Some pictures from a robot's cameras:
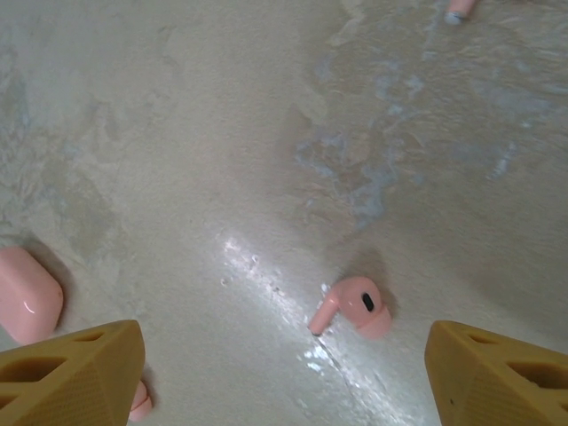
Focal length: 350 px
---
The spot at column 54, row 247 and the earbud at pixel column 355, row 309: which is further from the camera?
spot at column 54, row 247
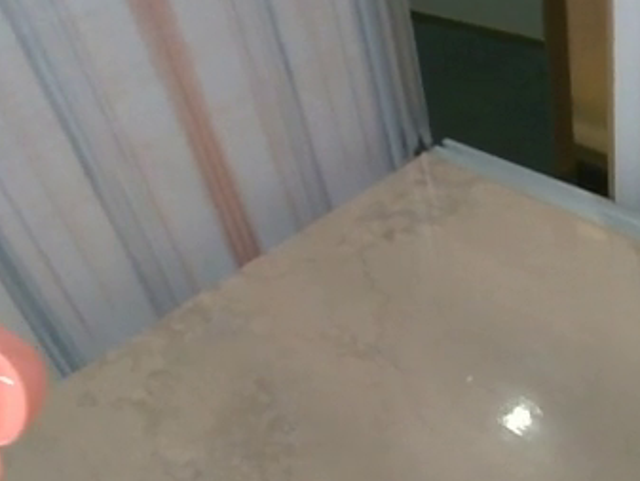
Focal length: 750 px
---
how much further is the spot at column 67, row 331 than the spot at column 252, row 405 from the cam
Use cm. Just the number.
15.1
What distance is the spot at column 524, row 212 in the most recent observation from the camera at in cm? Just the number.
74.9
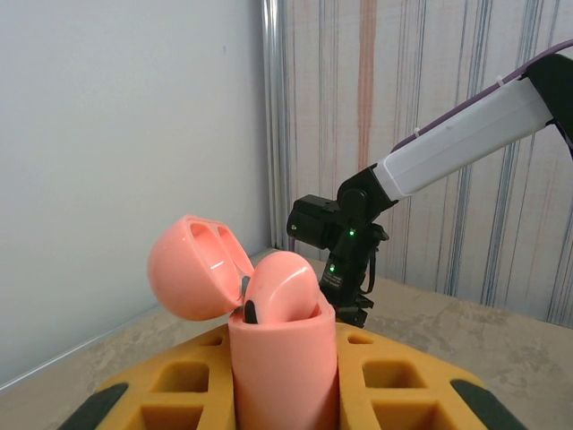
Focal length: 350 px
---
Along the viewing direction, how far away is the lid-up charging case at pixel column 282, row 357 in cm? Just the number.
5.9
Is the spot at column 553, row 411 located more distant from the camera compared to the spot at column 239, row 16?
No.
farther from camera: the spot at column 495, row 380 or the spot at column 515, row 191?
spot at column 515, row 191
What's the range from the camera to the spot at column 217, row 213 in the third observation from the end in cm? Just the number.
15.7
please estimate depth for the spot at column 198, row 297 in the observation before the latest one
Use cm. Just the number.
77.2
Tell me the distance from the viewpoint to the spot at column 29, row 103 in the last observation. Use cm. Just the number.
55.4
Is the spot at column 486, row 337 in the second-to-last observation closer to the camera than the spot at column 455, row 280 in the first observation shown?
No.
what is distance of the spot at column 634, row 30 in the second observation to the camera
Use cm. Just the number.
69.3
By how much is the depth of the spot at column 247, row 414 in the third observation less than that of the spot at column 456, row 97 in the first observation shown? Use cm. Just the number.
5.0
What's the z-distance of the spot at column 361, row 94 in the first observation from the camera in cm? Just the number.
12.6
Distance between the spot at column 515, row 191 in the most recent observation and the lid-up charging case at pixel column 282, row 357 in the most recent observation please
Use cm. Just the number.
75.4
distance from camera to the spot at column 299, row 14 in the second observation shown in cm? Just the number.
80.6
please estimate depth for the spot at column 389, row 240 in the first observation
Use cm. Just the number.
12.4
